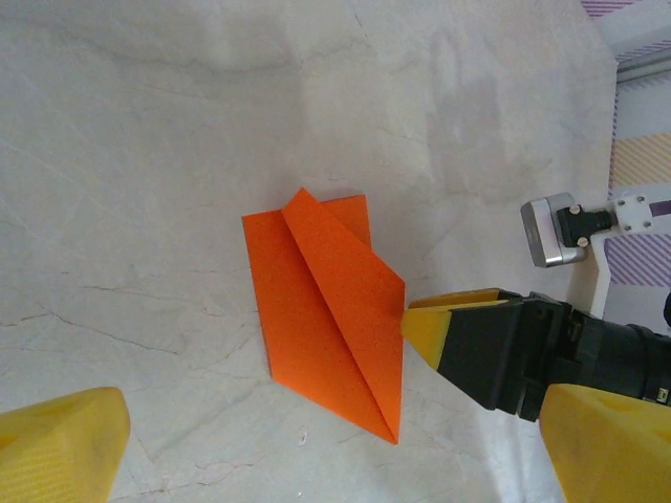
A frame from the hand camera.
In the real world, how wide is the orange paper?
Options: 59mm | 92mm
92mm
